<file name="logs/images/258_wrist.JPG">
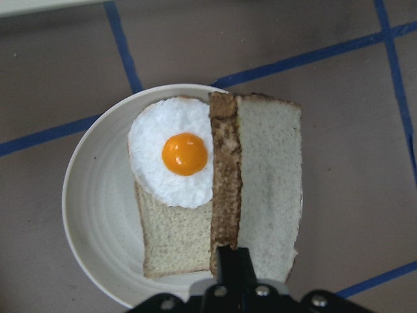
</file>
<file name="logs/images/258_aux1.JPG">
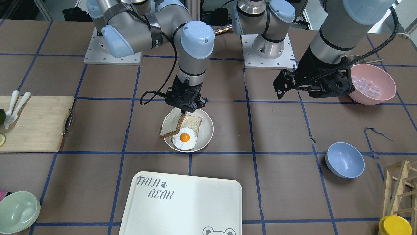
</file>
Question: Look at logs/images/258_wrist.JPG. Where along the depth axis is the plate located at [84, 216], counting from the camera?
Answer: I'd estimate 0.252 m.

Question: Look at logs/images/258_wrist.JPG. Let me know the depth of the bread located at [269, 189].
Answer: Maybe 0.162 m.

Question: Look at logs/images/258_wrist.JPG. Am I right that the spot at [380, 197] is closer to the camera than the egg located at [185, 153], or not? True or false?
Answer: False.

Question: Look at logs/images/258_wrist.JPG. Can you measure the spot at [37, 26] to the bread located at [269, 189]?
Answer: Just about 0.233 m.

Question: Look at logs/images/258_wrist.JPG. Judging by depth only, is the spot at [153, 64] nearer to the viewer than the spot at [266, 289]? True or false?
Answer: False.

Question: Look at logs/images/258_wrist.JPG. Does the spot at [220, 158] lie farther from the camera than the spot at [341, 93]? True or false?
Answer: False.

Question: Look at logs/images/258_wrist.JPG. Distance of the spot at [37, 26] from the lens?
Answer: About 0.250 m.

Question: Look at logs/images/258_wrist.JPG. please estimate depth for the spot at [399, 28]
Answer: Around 0.294 m.

